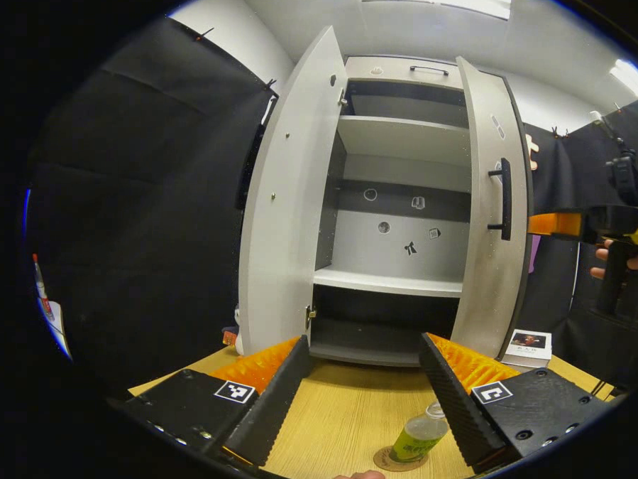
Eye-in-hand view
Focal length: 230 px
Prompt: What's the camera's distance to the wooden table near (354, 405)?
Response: 379 mm

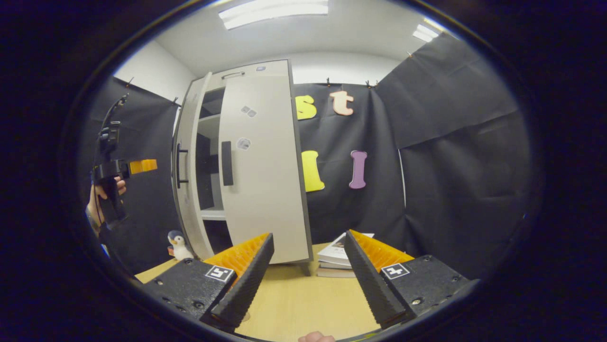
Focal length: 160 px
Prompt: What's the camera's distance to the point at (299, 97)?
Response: 1052 mm

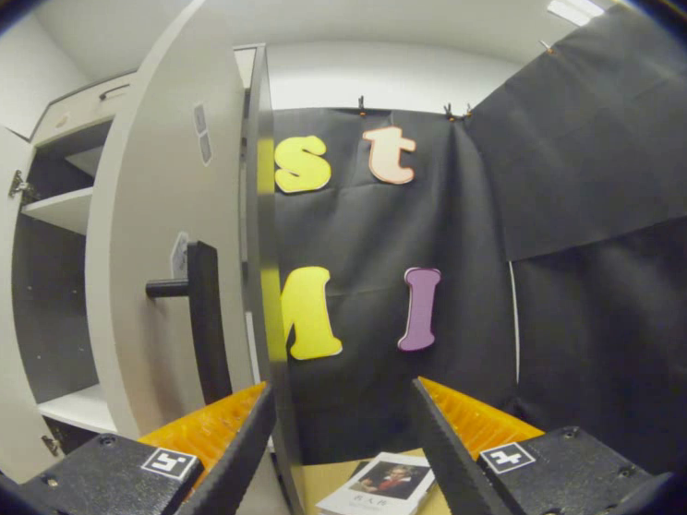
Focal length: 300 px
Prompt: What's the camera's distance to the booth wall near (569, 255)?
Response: 674 mm

